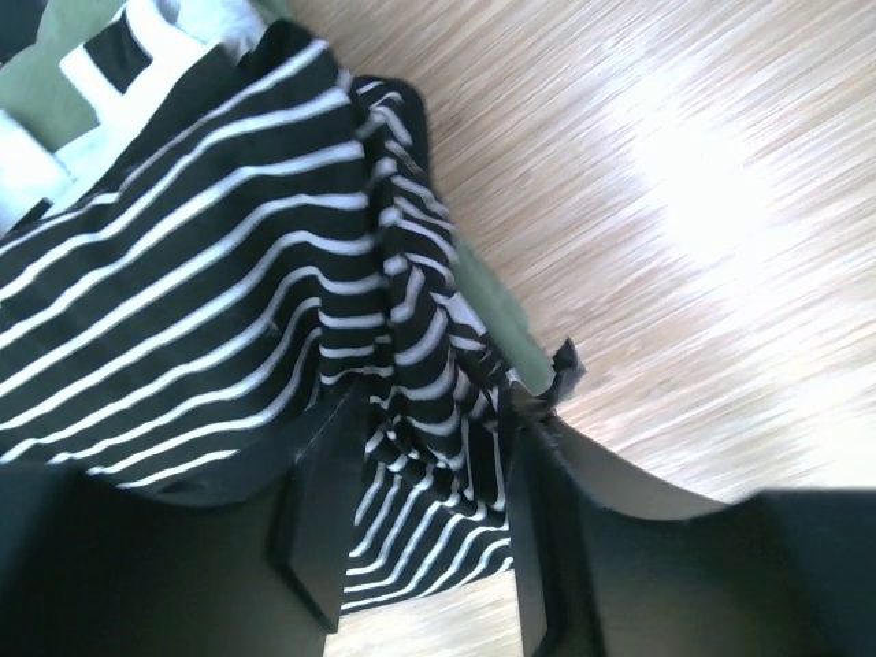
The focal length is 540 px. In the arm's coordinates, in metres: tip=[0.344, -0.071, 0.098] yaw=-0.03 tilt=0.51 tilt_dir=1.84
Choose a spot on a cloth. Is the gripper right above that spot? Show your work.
Cloth: at (171, 329)
Where the gripper would land: (430, 392)
Error right in the picture ≈ -0.066 m
Error up in the picture ≈ 0.020 m
Picture right, in the arm's axes = (cos(yaw), sin(yaw)) = (cos(-0.03), sin(-0.03)) = (1.000, -0.030)
Picture up, in the arm's axes = (-sin(yaw), cos(yaw)) = (0.030, 1.000)
Move = error right × picture right + error up × picture up = -0.066 × (1.000, -0.030) + 0.020 × (0.030, 1.000) = (-0.065, 0.022) m
Goal = tip + move = (0.344, -0.071) + (-0.065, 0.022) = (0.279, -0.049) m
Distance to move = √((-0.065)² + 0.022²) = 0.069 m
Lined up (within 0.02 m)? 0.069 ≥ 0.02, so no
